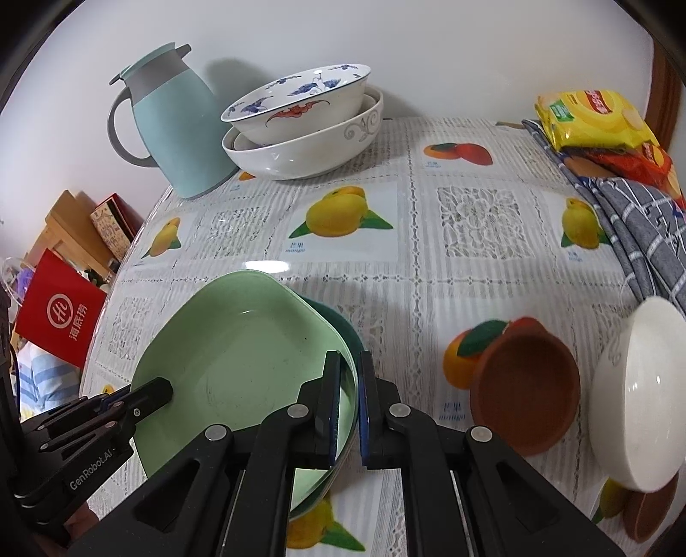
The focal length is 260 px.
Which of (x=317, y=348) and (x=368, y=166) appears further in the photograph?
(x=368, y=166)

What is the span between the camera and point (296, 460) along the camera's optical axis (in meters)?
0.07

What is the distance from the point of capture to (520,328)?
0.413 feet

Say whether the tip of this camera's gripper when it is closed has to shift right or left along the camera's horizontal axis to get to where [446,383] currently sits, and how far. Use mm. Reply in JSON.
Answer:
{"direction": "right", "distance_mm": 58}

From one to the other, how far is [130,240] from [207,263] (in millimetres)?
572

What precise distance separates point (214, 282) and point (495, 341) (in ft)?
0.59

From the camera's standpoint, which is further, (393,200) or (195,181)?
(195,181)

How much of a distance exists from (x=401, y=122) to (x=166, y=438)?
0.44m

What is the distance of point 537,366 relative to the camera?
0.12m

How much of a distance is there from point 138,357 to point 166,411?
113 mm

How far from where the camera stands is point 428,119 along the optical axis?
32.1 centimetres

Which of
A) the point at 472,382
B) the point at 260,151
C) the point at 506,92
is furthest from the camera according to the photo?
the point at 506,92

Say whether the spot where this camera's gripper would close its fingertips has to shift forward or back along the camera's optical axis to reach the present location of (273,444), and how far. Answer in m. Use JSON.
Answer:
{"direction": "back", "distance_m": 0.068}

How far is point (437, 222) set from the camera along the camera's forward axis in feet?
0.69

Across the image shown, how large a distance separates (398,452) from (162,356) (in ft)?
0.56

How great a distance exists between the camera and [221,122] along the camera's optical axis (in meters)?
0.28

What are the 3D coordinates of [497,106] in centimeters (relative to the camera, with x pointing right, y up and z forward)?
(23.3, 29.2, 28.9)

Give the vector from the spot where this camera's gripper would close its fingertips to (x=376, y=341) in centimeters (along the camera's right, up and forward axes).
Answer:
(1.7, 0.5, 4.0)

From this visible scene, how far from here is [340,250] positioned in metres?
0.21

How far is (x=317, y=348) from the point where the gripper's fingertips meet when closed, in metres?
0.03

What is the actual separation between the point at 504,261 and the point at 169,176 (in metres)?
0.43

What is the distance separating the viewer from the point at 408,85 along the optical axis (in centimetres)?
29.4

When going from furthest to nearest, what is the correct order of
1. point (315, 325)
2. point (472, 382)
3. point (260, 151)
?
point (260, 151) → point (315, 325) → point (472, 382)

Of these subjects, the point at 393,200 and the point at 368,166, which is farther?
the point at 368,166

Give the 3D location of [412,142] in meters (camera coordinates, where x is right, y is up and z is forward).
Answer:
(0.079, 0.188, 0.286)

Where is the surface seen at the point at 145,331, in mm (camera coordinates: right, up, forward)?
(-215, -41, 215)

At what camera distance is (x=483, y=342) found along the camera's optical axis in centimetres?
15.3
